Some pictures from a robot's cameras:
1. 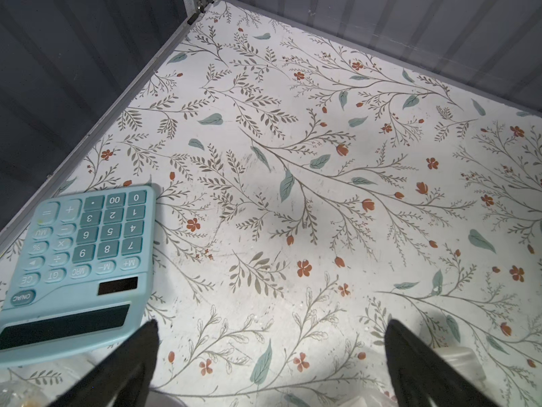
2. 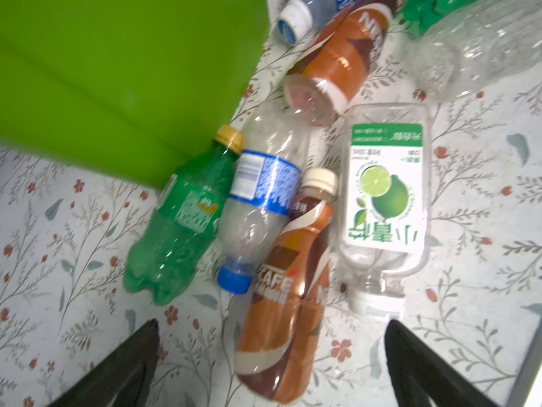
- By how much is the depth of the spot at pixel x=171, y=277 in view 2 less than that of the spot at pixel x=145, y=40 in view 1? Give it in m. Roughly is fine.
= 0.18
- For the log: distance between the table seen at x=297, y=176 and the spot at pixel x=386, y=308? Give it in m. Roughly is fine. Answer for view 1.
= 0.16
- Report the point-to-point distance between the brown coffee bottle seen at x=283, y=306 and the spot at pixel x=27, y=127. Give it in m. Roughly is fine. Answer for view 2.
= 0.17
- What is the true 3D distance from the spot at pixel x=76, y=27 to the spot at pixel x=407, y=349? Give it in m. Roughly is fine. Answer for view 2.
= 0.19
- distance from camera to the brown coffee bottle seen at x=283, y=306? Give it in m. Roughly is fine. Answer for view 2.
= 0.16
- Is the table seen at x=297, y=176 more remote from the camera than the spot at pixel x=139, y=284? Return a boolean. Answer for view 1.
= True
